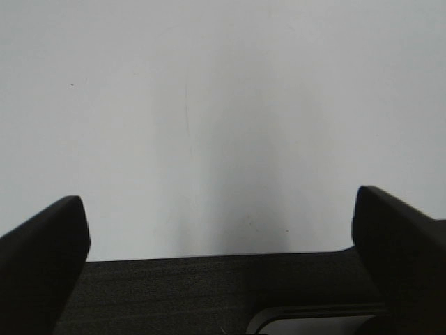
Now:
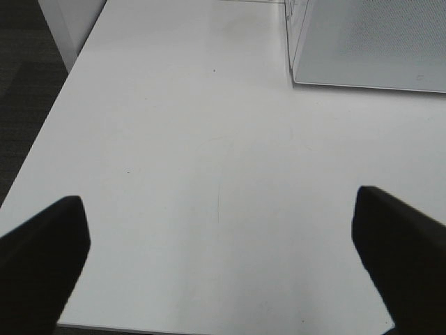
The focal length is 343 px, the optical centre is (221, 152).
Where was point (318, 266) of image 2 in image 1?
[299, 171]
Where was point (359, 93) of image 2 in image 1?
out of view
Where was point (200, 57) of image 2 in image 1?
out of view
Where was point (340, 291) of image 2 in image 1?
[323, 195]
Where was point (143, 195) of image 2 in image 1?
[93, 111]
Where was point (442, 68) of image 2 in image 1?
out of view
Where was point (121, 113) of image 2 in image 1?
[44, 0]
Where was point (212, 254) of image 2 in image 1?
[184, 172]
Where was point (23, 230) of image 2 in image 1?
on the gripper
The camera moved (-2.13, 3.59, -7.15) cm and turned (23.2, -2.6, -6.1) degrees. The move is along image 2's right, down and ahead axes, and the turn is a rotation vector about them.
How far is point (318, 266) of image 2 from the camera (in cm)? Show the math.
In image 1: (299, 171)
Lens distortion: small
Corrected for the turn = (299, 171) rotated by (-23.2, 2.6, 6.1) degrees = (315, 334)
Parallax in y = 334 - 266 = 68 px
Pixels from centre = 334 - 152 = 182 px
Depth = (focal length * move down - pixels from centre * move ahead) / parallax = (343 * 3.59 - 182 * (-7.15)) / 68 = (1231.37 - (-1301.3)) / 68 = 2532.67 / 68 = 37.2 cm
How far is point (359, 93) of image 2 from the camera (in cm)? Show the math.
In image 1: out of view, so can't triangulate
Estimated depth ≈ 53.1 cm
